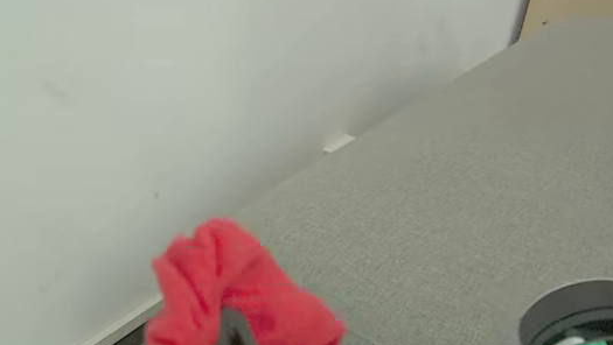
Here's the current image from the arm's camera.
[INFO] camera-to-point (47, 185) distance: 63.3 cm.
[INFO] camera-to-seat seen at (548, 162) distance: 69.3 cm.
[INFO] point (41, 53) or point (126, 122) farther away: Point (126, 122).
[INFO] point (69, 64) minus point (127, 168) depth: -11.2 cm.
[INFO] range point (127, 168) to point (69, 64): 16.1 cm.
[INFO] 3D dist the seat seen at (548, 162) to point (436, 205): 14.9 cm.
